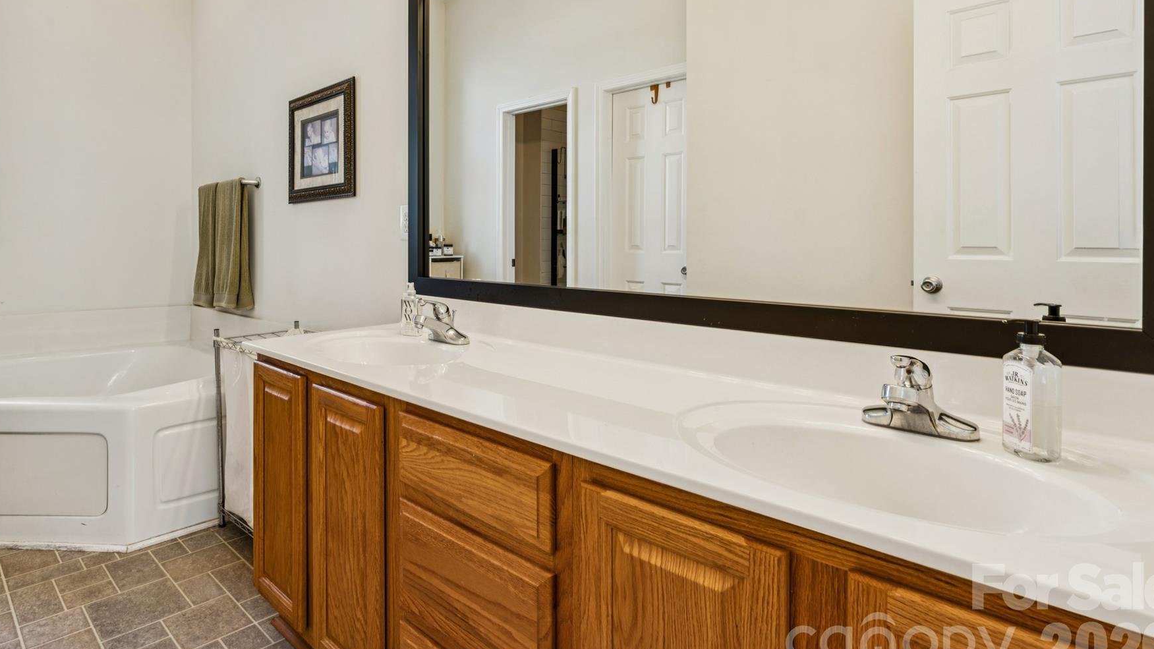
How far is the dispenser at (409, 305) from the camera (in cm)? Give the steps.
Edges: (410, 282), (411, 336)
Real span ≈ 15.9 cm
Span in the image = sqrt((411 - 410)^2 + (336 - 282)^2) = 54 px
Focal length ≈ 600 px
Distance = focal length * real span / span in the image = 600 * 15.9 / 54 = 176.7 cm
